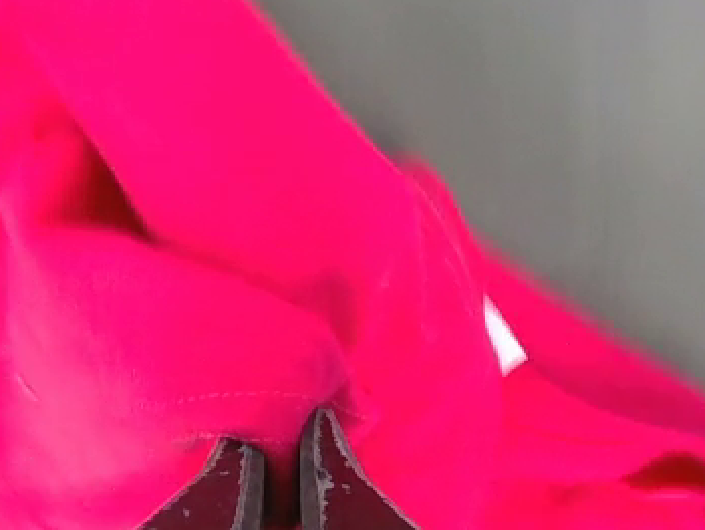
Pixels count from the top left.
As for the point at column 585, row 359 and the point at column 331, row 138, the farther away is the point at column 585, row 359.
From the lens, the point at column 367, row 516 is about 3.6 inches away.
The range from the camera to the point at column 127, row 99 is 6.1 inches.
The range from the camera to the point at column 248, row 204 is 6.0 inches.
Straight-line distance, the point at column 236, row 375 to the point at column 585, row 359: 4.2 inches.
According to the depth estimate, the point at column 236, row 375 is 5.3 inches from the camera.
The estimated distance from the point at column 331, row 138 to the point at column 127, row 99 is 1.6 inches.
